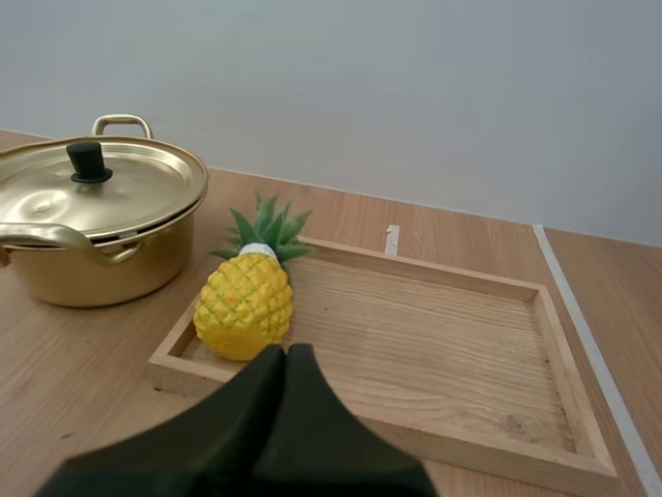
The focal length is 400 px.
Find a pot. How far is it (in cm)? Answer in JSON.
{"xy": [97, 207], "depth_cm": 27.3}
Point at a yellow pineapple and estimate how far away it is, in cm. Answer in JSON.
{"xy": [244, 304], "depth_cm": 22.7}
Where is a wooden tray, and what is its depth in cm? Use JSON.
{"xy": [451, 361], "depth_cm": 27.7}
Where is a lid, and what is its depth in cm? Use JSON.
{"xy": [101, 185], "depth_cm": 29.2}
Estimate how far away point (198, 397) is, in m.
0.24
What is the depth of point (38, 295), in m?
0.28
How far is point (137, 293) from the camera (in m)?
0.30
